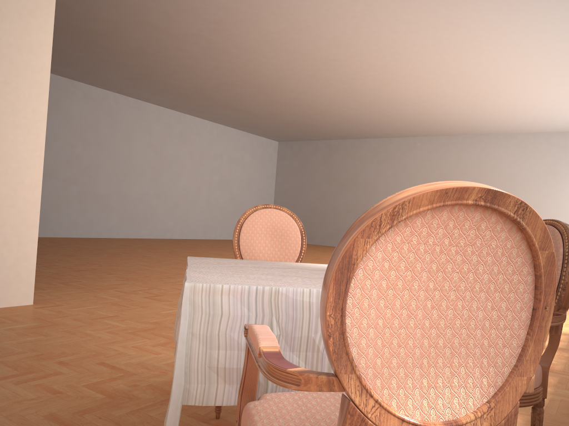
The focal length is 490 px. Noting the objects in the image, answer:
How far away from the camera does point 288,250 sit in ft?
8.31

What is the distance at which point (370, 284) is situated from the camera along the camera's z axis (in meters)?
0.75

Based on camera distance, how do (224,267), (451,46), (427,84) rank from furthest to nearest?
(427,84) > (451,46) > (224,267)

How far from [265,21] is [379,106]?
5746 millimetres

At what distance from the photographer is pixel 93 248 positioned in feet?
32.3

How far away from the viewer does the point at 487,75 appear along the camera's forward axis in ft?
32.0

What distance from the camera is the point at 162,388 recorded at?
93.6 inches

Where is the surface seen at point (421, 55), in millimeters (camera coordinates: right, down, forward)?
(2467, -2955, 8873)

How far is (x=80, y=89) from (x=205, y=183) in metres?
5.22

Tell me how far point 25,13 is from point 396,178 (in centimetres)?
1444

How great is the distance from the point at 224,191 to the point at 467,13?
38.1ft

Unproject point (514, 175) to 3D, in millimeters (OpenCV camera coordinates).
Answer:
(6991, -1321, 14956)

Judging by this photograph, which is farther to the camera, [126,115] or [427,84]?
[126,115]

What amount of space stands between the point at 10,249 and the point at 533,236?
13.3 feet

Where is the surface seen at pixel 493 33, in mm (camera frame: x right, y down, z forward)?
(3265, -2899, 7691)

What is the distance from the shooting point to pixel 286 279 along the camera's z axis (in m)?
1.45

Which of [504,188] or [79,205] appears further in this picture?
[504,188]

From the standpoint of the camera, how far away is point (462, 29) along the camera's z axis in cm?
761

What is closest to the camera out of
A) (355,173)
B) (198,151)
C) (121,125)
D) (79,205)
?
(79,205)

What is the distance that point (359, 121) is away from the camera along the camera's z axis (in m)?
15.0

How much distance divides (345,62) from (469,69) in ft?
7.75

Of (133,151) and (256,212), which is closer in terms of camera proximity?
(256,212)

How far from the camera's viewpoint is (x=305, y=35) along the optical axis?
8329 mm
